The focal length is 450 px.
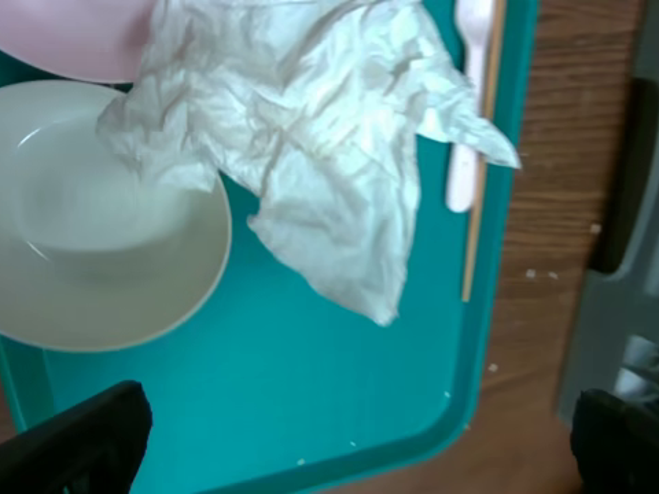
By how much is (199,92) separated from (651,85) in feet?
1.000

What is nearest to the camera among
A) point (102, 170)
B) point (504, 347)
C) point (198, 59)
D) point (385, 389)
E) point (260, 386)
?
point (198, 59)

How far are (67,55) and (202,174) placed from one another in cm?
6.8

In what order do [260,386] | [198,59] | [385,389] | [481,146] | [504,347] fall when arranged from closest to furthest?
[198,59] → [481,146] → [260,386] → [385,389] → [504,347]

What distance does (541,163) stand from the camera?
0.313 meters

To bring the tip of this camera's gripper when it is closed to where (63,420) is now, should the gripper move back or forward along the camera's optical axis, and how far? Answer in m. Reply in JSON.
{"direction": "back", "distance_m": 0.019}

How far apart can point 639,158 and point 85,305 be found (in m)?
0.371

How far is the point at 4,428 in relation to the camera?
0.269 meters

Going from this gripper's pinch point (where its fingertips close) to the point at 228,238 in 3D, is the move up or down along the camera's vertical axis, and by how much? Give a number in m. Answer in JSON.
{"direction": "up", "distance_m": 0.038}

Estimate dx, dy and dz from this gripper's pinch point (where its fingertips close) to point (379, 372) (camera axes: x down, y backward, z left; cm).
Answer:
(6.0, -23.8, -3.2)

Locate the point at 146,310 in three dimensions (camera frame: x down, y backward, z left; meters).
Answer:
(0.033, -0.236, 0.094)

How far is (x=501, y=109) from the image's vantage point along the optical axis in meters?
0.276

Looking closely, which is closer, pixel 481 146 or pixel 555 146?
pixel 481 146

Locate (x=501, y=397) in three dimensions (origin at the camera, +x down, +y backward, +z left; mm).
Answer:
(135, -388, -155)

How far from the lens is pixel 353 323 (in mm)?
310

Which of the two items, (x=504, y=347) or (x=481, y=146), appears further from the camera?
(x=504, y=347)

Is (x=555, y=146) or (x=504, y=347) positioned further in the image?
(x=504, y=347)

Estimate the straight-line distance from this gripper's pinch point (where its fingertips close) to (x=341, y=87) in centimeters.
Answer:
12.3

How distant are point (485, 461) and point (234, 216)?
33.8cm

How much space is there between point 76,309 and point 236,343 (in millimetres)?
94

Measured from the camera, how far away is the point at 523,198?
320mm

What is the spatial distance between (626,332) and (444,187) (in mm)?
197

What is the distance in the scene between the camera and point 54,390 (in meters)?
0.266

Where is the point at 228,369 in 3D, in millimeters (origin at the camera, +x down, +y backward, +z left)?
(80, -294, 65)

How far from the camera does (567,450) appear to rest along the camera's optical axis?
450mm

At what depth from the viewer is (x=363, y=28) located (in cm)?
21.4

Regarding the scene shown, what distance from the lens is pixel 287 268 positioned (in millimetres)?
281
